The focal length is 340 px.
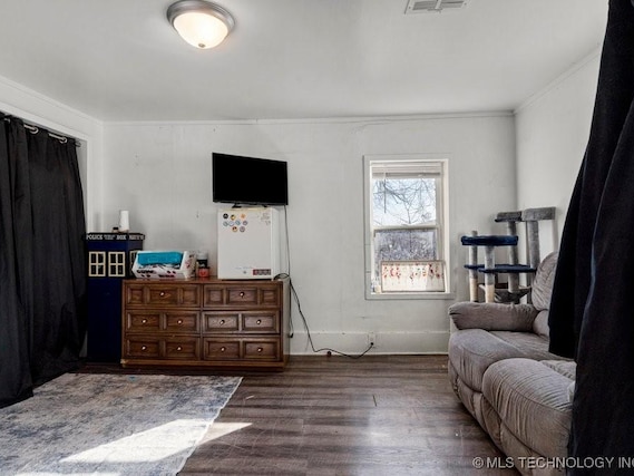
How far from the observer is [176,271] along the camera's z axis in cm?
320

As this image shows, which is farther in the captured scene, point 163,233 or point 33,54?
point 163,233

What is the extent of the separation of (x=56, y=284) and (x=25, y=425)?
128 cm

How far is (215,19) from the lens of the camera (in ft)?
6.07

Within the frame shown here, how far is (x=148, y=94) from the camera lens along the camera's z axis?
2.98 metres

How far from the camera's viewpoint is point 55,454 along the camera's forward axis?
1.88 m

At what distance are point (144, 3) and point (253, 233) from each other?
5.94ft

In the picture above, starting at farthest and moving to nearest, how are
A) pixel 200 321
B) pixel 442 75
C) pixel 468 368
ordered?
1. pixel 200 321
2. pixel 442 75
3. pixel 468 368

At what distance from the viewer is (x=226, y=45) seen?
7.21ft

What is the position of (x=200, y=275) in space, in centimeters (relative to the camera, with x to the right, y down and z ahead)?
(-113, 37, 333)

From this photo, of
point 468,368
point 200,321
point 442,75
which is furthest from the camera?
point 200,321

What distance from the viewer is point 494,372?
5.96 ft

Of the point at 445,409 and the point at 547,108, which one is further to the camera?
the point at 547,108

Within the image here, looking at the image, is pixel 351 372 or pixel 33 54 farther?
pixel 351 372

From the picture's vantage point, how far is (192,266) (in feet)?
11.1

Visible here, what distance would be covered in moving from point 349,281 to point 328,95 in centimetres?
180

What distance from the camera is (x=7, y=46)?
7.30 ft

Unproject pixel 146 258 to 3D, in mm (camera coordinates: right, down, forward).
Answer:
(-1593, 188, 3234)

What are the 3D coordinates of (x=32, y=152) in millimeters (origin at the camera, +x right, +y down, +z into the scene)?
(-2419, -730, 2954)

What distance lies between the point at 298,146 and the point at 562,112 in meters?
2.31

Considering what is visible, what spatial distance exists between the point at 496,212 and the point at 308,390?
252 cm

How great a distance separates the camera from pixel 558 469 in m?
1.31

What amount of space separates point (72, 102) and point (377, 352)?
147 inches
